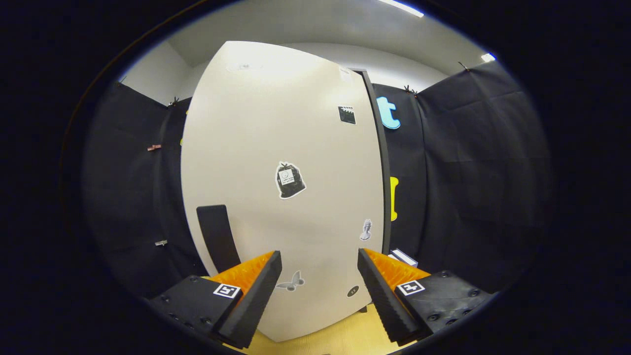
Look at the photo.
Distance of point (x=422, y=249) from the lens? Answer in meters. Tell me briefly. The estimated depth of point (x=422, y=249) from the camera is 0.906 meters.
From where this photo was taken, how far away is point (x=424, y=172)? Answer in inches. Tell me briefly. Measured from the camera, point (x=424, y=172) is 36.2 inches away.
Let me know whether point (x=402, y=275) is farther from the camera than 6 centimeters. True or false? True
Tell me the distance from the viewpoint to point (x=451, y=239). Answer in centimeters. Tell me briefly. The distance from the camera to point (x=451, y=239) is 70.6 centimeters.
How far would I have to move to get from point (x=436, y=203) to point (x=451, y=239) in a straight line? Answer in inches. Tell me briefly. The Euclidean distance from point (x=436, y=203) to point (x=451, y=239) measures 12.0 inches.
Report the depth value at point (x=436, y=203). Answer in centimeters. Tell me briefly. From the lens, point (x=436, y=203) is about 85.4 centimeters away.
